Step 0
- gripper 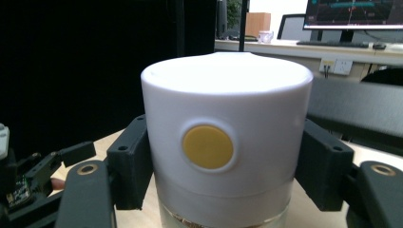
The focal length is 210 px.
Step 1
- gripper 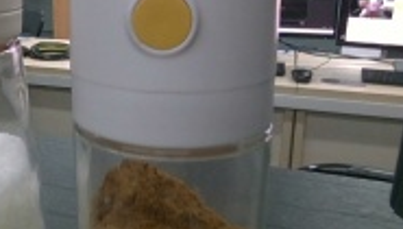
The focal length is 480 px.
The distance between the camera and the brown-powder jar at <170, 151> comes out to 0.13 meters.
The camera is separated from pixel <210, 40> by 0.12 meters.
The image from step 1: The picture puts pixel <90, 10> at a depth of 0.12 meters.
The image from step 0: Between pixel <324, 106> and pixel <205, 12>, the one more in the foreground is pixel <324, 106>.
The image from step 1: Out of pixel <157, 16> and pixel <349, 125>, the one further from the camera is pixel <349, 125>.
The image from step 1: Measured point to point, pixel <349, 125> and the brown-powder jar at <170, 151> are 1.38 meters apart.
